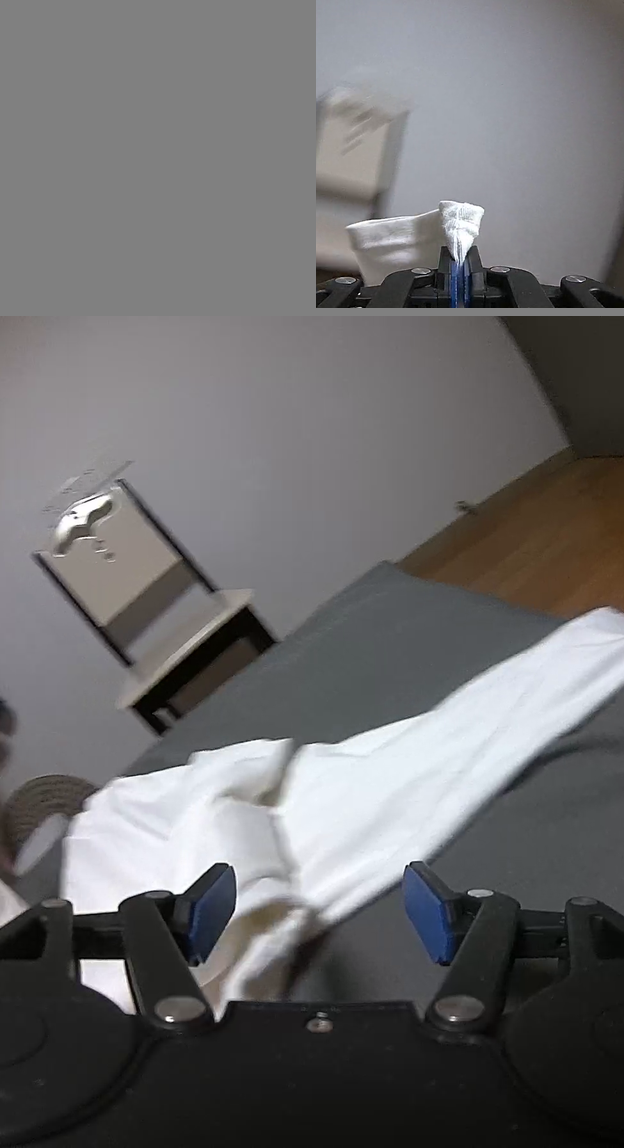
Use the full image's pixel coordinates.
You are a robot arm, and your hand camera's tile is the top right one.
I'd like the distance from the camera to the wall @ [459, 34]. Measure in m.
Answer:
approximately 1.600 m
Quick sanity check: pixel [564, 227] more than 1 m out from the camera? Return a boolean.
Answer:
true
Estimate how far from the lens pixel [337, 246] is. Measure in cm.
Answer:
approximately 103.9 cm
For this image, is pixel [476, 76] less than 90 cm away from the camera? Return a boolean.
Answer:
false
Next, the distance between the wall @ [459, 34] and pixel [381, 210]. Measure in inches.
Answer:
approximately 34.8 in
